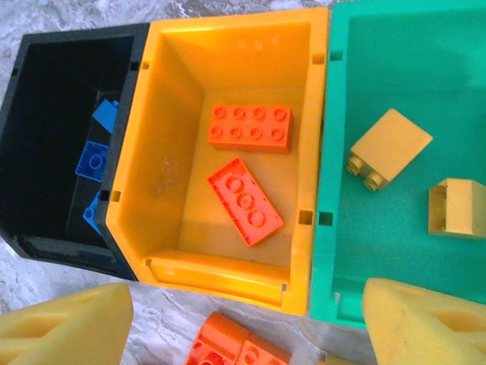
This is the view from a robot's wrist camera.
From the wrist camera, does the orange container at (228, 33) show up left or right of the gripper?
left
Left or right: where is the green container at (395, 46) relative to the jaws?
right
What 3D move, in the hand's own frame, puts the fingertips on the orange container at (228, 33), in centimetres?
left 1.0, up 7.8, forward 14.3
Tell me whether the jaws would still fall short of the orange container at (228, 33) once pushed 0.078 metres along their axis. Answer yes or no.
yes
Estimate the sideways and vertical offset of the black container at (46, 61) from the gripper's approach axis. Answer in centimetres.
left 16.7, up 5.9
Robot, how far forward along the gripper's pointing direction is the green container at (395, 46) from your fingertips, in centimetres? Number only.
12.6
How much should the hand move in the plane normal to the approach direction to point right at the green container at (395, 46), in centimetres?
right 9.1, up 7.0
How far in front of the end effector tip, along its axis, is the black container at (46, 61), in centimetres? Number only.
19.9
